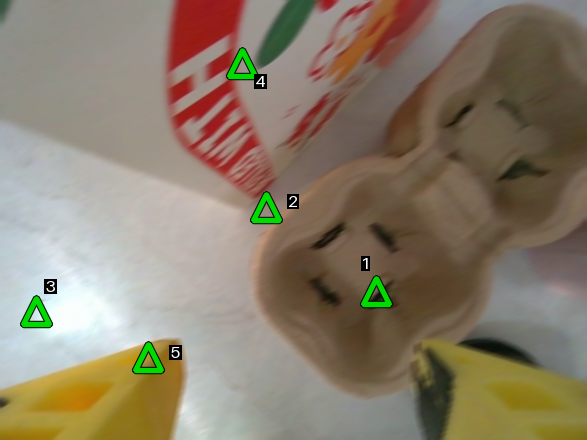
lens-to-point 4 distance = 87 mm
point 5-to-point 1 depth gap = 139 mm
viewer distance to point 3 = 273 mm
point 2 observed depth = 277 mm
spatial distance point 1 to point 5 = 161 mm
